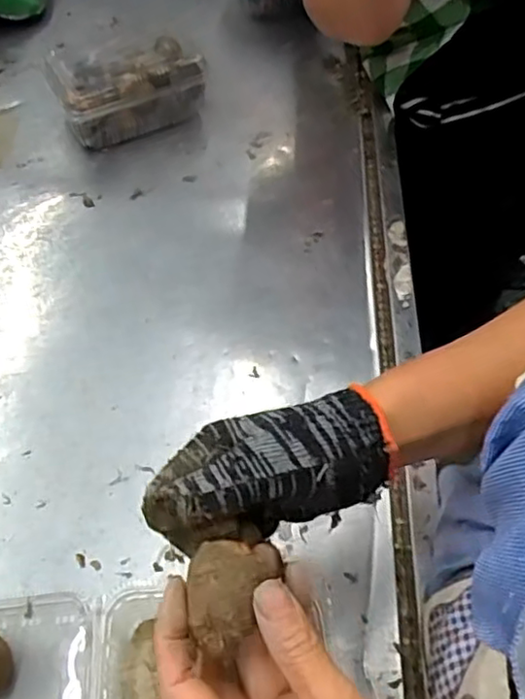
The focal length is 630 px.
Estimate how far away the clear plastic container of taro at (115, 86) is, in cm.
71.8
